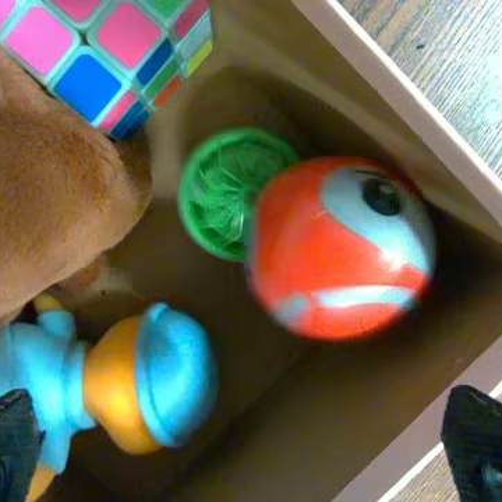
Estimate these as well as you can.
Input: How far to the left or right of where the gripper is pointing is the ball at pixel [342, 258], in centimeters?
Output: 2.8 centimeters right
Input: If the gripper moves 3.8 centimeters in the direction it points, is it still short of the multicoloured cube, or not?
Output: yes
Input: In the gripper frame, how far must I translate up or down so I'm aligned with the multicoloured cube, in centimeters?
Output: 6.6 centimeters up
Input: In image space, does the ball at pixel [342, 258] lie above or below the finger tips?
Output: above
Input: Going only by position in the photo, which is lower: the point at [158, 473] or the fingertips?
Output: the point at [158, 473]
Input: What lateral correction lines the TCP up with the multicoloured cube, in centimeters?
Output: 4.0 centimeters left
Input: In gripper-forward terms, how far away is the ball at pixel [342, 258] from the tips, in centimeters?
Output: 4.6 centimeters
